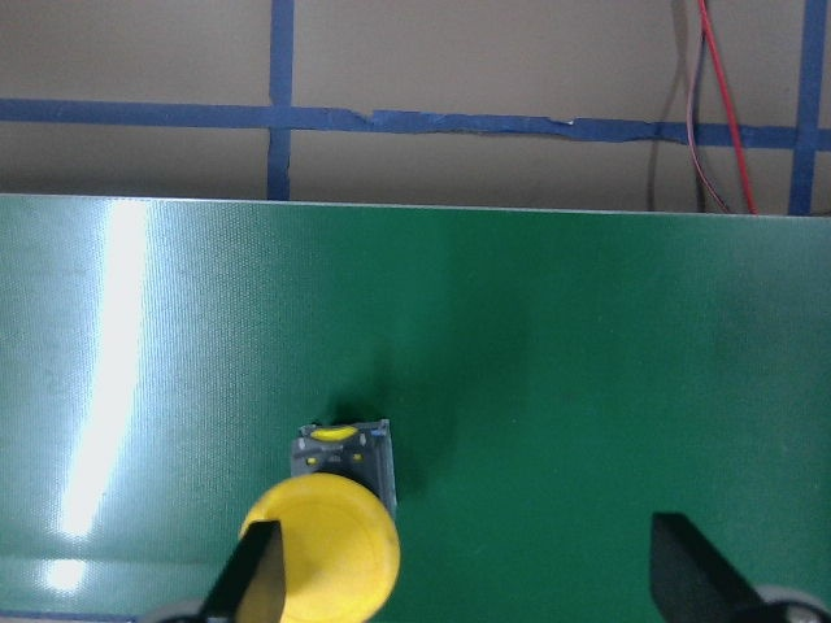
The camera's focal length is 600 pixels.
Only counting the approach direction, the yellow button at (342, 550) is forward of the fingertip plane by 6 millimeters.
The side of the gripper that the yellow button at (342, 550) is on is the left.
